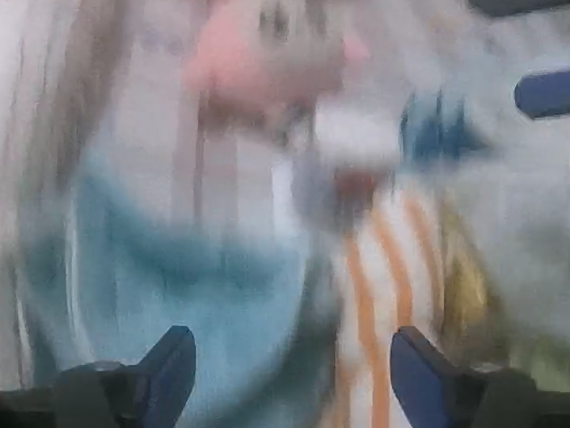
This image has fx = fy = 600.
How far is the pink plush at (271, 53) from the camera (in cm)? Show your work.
Physical span ~ 9.3 cm
Endpoints: (213, 101), (325, 9)
Apparent span = sqrt((325 - 213)**2 + (101 - 9)**2) = 145 px
Distance = focal length * physical span / apparent span = 600 * 9.3 / 145 = 38.5 cm
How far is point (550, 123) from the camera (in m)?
0.33
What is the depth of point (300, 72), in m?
0.36
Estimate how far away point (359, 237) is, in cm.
26.2
